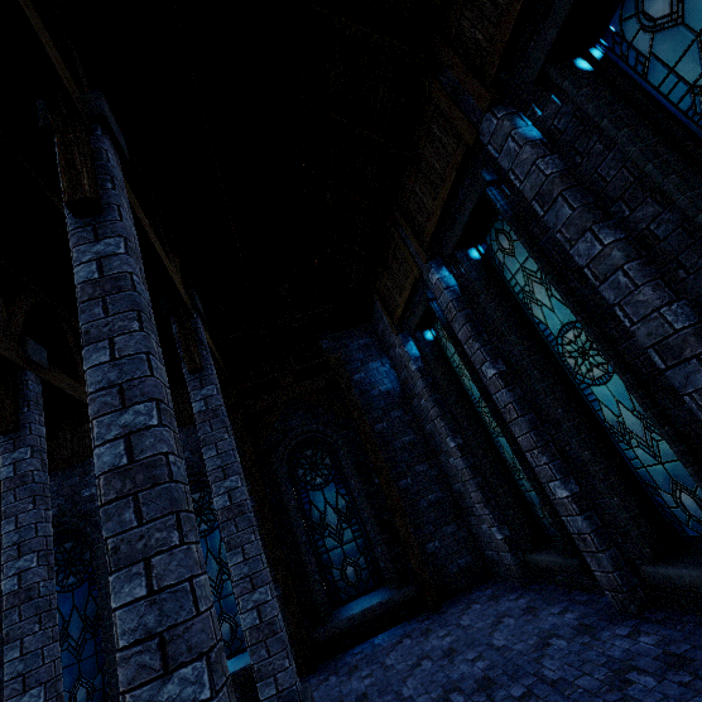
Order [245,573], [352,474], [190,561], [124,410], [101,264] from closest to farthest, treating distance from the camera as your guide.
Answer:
[190,561], [124,410], [101,264], [245,573], [352,474]

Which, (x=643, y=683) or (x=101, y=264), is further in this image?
(x=643, y=683)

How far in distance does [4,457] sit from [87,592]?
471 centimetres

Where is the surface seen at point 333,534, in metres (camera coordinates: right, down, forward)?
(-0.45, 4.47, 10.12)

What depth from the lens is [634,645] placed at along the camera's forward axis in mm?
4776

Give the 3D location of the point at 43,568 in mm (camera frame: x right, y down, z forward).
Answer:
(-4553, 3208, 5947)

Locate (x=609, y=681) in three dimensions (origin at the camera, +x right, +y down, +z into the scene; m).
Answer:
(2.58, 3.31, 4.35)

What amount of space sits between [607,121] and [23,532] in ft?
29.4

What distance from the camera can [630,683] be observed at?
165 inches

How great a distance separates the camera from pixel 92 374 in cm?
299

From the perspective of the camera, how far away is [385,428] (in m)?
10.9

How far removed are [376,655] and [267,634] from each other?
10.4 feet

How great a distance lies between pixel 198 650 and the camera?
240 cm

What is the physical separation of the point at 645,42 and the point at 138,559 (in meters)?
5.62

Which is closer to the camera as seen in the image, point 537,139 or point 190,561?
point 190,561

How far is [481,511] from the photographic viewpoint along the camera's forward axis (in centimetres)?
888

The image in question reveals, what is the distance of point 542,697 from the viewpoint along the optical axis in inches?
179

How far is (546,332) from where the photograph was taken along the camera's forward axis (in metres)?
5.89

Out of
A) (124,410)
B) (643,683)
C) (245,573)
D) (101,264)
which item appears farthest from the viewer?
(245,573)

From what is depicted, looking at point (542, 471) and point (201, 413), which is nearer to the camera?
point (542, 471)

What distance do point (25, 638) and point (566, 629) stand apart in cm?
733

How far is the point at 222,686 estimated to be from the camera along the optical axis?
2.47m

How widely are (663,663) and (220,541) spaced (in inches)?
334
